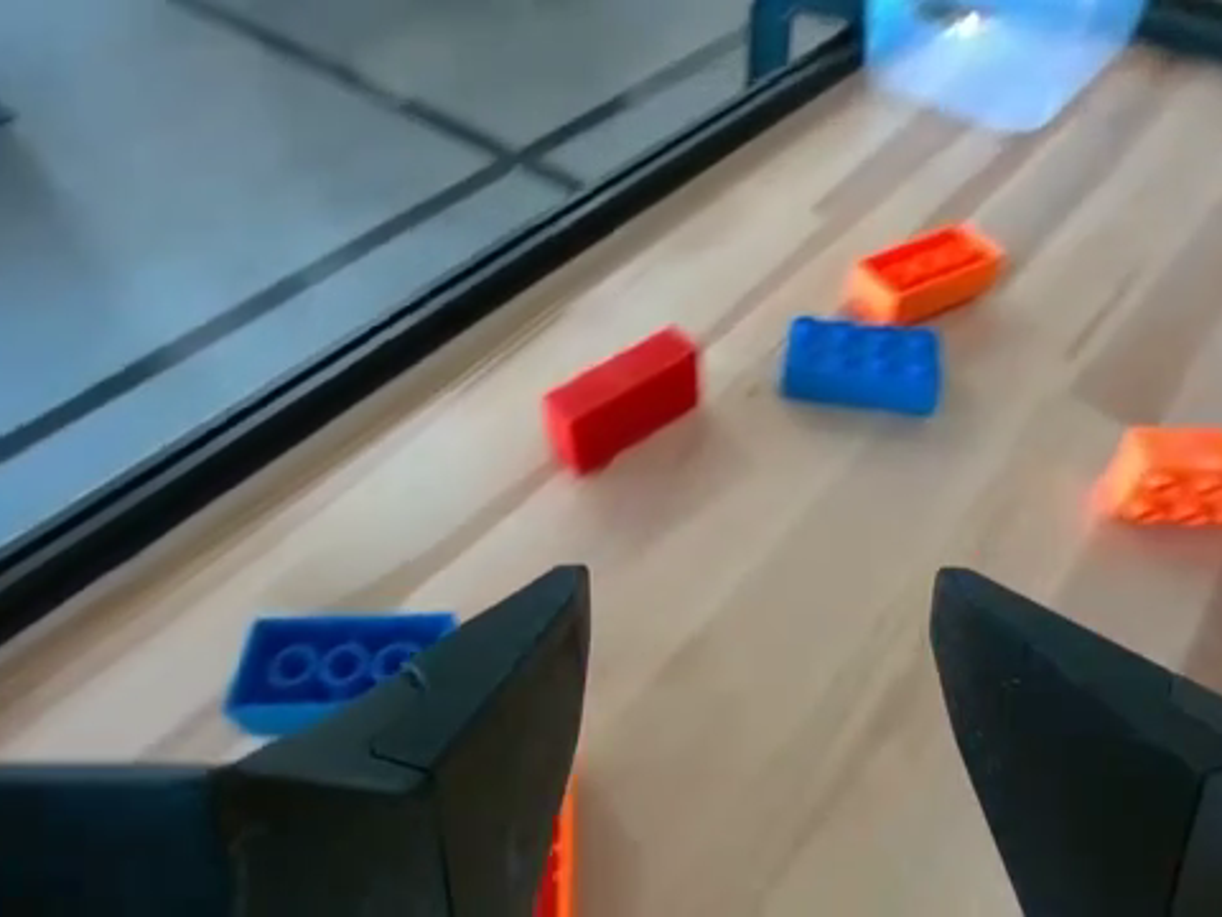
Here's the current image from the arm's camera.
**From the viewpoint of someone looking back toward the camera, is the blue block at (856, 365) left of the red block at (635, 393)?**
yes

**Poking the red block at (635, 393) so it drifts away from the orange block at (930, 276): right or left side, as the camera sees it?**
right

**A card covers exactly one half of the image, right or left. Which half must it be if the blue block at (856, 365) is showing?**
left

